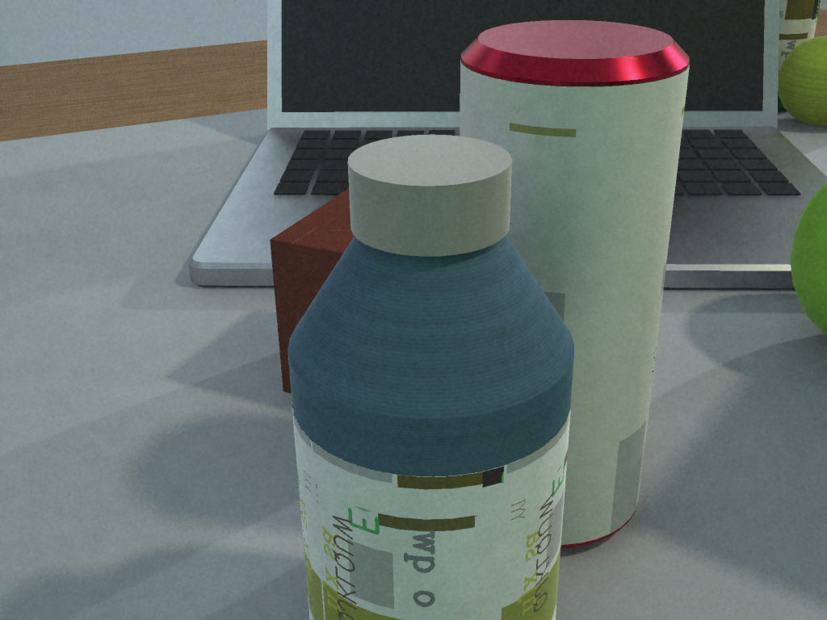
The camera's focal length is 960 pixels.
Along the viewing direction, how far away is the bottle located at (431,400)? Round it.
0.17 m.
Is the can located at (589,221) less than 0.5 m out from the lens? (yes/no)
Yes.
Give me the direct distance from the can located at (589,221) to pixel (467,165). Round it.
0.05 m.
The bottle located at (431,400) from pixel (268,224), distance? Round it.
0.30 m.
